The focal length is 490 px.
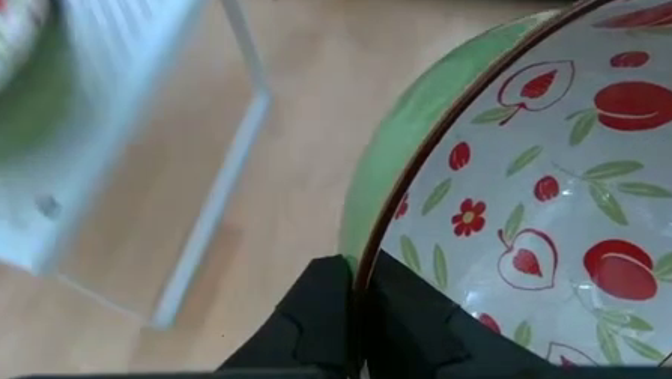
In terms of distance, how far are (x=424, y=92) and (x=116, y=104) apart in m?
0.20

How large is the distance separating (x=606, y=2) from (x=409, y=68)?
0.35m

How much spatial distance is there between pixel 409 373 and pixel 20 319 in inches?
15.92

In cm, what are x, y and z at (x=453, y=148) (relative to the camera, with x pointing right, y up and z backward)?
(3.1, 1.1, -13.1)

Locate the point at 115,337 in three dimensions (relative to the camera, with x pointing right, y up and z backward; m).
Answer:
(-0.166, -0.111, -0.354)

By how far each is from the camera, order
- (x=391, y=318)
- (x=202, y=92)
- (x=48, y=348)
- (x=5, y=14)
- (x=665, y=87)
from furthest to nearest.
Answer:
(x=202, y=92) → (x=48, y=348) → (x=5, y=14) → (x=665, y=87) → (x=391, y=318)

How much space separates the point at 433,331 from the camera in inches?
2.70

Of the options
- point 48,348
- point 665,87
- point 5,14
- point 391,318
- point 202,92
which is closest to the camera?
point 391,318

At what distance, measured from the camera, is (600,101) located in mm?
137

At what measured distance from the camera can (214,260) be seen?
0.38 m

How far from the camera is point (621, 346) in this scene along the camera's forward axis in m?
0.15

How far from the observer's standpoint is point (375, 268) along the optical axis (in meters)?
0.09

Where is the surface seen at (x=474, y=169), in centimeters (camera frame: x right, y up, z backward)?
(3.8, 0.6, -13.8)

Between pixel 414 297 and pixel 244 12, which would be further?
pixel 244 12

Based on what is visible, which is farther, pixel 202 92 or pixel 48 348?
pixel 202 92

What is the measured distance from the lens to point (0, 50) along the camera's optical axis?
22.9 centimetres

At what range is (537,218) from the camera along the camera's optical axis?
0.502 ft

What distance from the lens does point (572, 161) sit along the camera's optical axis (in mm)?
148

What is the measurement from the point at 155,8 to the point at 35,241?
6.11 inches

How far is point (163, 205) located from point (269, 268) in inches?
4.42

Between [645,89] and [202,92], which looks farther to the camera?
[202,92]

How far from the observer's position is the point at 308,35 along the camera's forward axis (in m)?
0.48

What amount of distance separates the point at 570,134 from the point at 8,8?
276 millimetres
